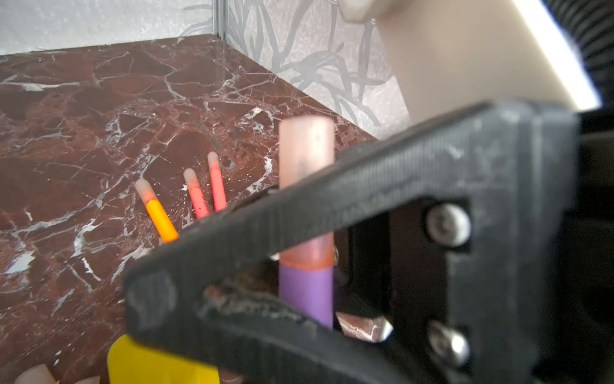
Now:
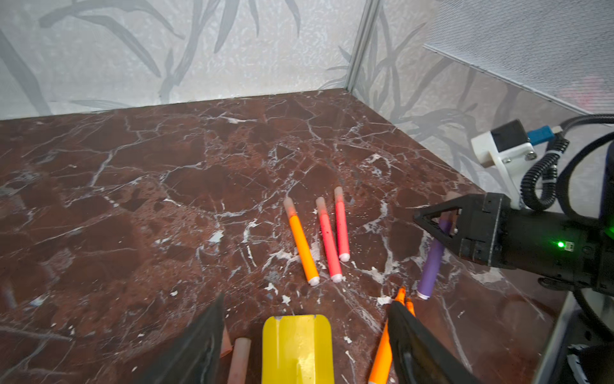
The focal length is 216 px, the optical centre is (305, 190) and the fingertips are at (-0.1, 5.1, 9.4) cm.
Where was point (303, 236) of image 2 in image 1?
[169, 222]
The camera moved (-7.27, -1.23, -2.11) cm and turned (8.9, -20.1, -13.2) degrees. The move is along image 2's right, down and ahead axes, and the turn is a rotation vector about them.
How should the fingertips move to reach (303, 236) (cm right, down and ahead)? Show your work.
In image 1: (169, 222)
Lens distortion: small
Corrected for the turn = (169, 222) rotated by (-8.9, 20.1, 13.2) degrees = (250, 230)
Parallax in x = 250 - 303 = -53 px
Pixels from centre = 250 - 305 = -55 px
Depth = (focal length * move right - pixels from centre * move ahead) / parallax = (216 * (-7.27) - (-55) * (-2.11)) / (-53) = (-1570.32 - 116.05) / (-53) = -1686.37 / (-53) = 31.8 cm
Right of the camera: about -0.3 cm
Down from the camera: about 6.3 cm
From the fingertips = (right, down, depth) - fingertips = (-0.3, 6.3, 31.8) - (-0.1, 5.1, 9.4) = (-0.2, 1.2, 22.4) cm
Between the fingers? no
